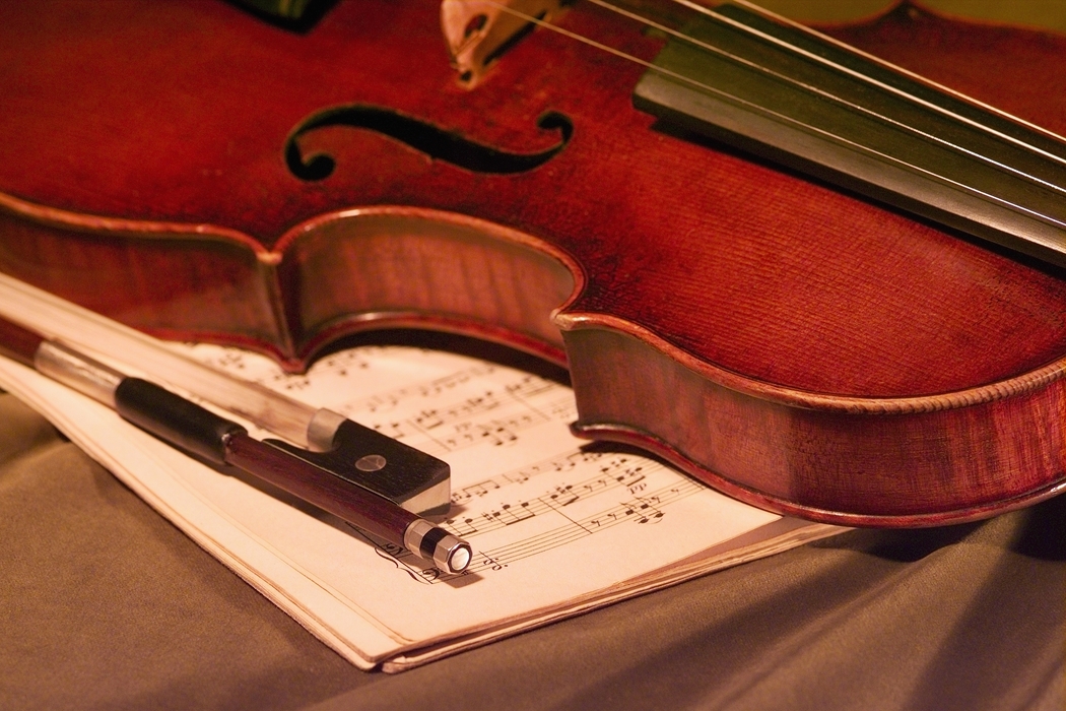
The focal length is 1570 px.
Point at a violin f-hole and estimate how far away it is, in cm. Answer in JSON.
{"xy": [419, 142], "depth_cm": 40.3}
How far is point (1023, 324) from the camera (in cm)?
31.9
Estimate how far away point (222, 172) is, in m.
0.396
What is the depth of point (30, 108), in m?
0.412
